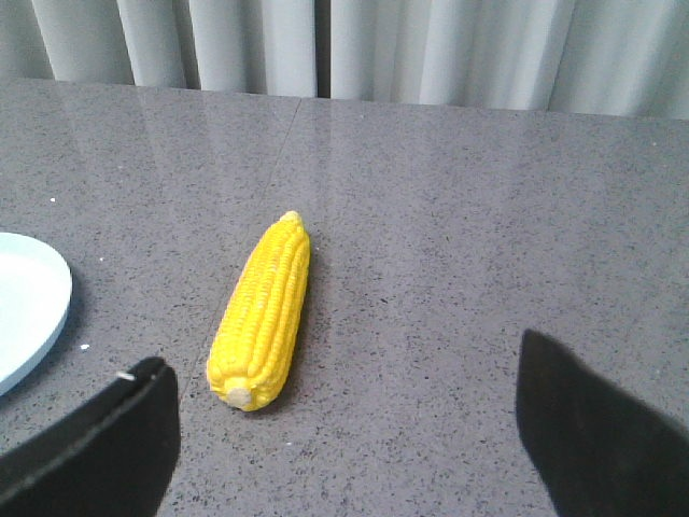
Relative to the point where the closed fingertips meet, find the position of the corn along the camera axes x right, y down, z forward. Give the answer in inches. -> [-2.2, 1.5, 7.4]
